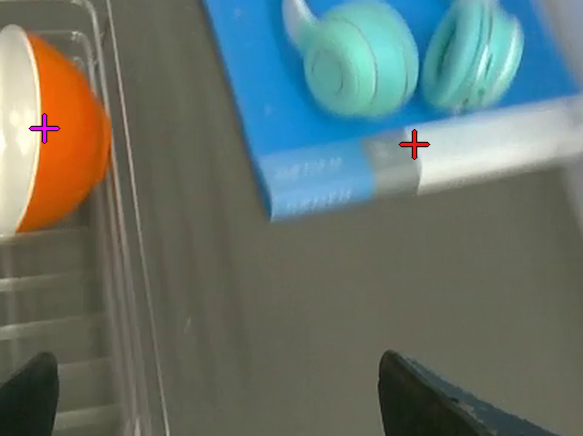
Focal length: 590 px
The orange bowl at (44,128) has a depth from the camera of 11.9 inches.
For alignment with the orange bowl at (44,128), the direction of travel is left.
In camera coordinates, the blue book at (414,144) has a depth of 18.6 inches.
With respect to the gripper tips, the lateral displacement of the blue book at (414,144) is 5.9 inches to the right.
